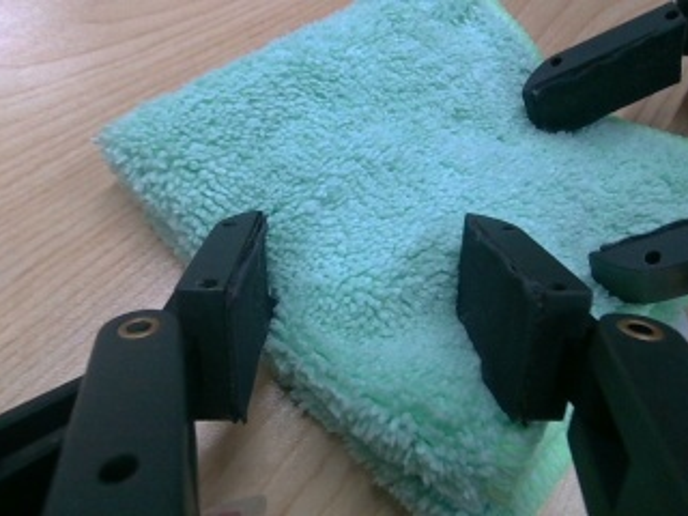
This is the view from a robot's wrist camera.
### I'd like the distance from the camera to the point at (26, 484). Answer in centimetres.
Around 5.9 centimetres.

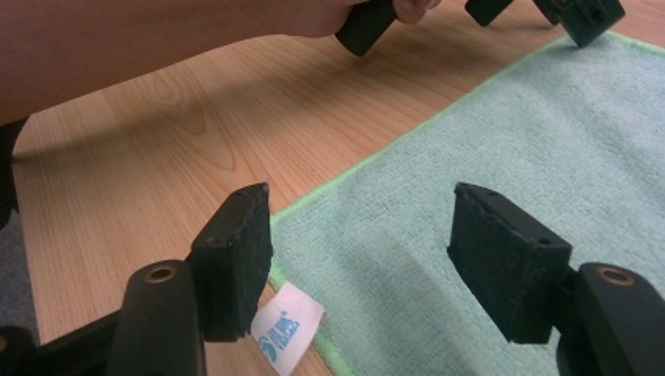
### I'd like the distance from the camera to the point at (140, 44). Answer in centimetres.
Around 16.0 centimetres.

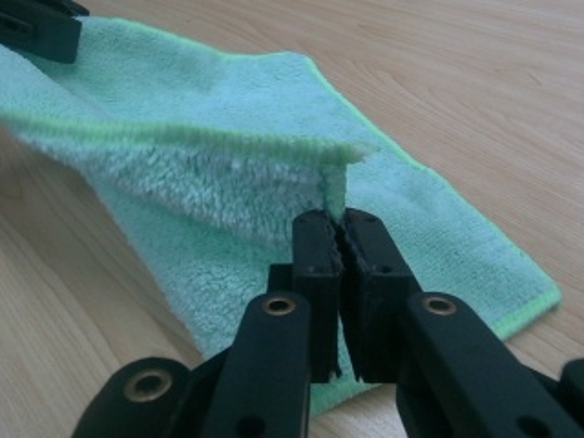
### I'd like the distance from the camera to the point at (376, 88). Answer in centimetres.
Around 27.5 centimetres.

